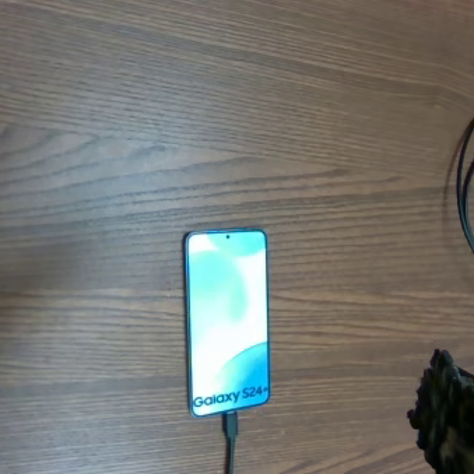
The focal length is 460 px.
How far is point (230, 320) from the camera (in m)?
0.39
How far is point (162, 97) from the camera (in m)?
0.38
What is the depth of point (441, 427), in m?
0.09
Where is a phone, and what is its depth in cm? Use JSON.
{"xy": [227, 270], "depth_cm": 39.1}
